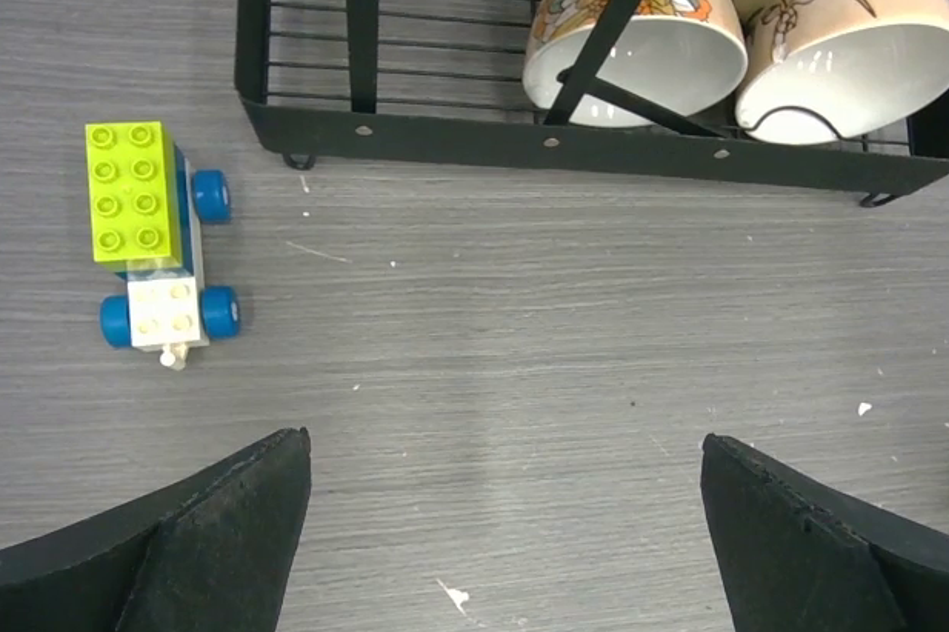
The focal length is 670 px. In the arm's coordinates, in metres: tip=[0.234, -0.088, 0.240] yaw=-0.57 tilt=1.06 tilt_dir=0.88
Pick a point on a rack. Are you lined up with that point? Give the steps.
Rack: pixel (440, 100)
Where the gripper would land if lowered vertically: (428, 470)
Offset right in the picture ≈ 0.001 m
Offset up in the picture ≈ 0.210 m
Picture right, in the arm's axes = (cos(yaw), sin(yaw)) = (cos(-0.57), sin(-0.57)) = (0.842, -0.540)
Picture up, in the arm's axes = (-sin(yaw), cos(yaw)) = (0.540, 0.842)
Move = offset right * picture right + offset up * picture up = 0.001 * (0.842, -0.540) + 0.210 * (0.540, 0.842) = (0.114, 0.176) m
Goal = tip + move = (0.234, -0.088) + (0.114, 0.176) = (0.348, 0.088) m
Distance to move = sqrt(0.114^2 + 0.176^2) = 0.210 m
Lined up (within 0.02 m)? 0.210 >= 0.02, so no
